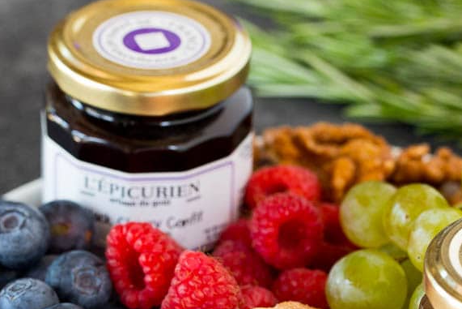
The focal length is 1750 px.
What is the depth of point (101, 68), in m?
0.499
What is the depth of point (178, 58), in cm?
50.9
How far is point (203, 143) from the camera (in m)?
0.505
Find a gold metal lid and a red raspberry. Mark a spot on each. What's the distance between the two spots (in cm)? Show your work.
Gold metal lid: pixel (148, 54), depth ≈ 51.1 cm
Red raspberry: pixel (141, 263), depth ≈ 48.4 cm
Offset in the image plane ≈ 6.2 cm
Depth offset = 51.1 − 48.4 = 2.7 cm
Total distance = √(offset in the image plane² + depth offset²) = √(6.2² + 2.7²) = 6.8 cm
